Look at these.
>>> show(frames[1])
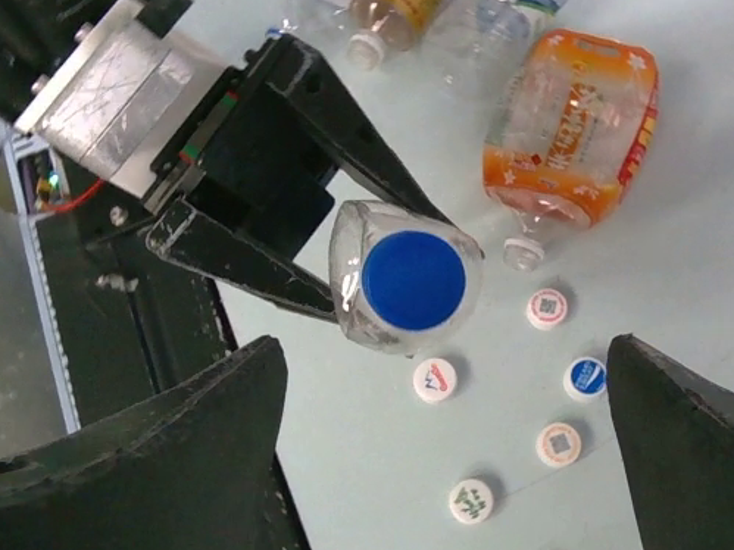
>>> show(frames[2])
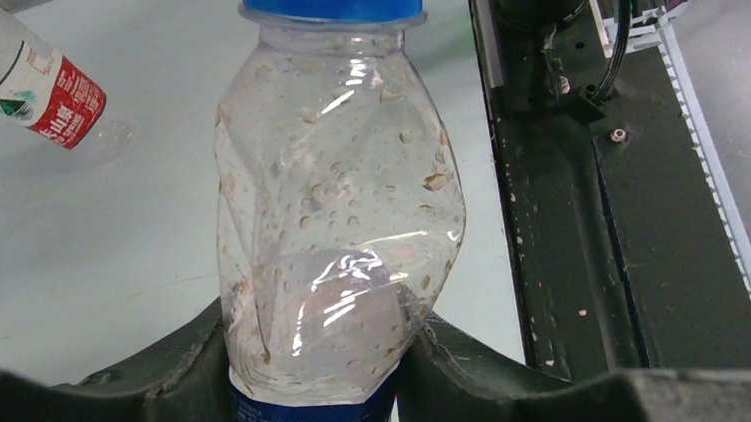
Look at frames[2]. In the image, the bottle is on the left.
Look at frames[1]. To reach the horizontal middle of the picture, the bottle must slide left.
